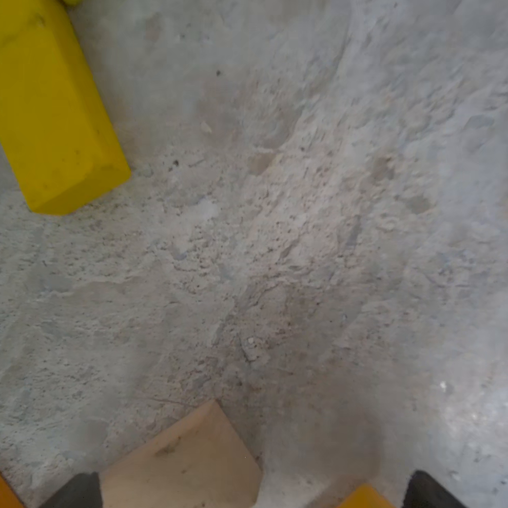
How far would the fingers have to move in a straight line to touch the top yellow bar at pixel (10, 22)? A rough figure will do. approximately 14 cm
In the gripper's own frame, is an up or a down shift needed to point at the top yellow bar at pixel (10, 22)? up
